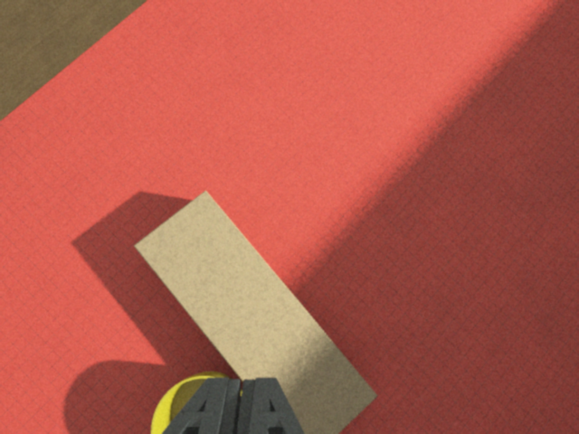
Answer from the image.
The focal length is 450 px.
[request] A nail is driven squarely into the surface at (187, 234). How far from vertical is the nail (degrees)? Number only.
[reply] 0
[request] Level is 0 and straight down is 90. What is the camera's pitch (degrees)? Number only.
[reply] 78
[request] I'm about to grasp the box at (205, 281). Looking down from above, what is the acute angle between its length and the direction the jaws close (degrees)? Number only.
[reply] 50
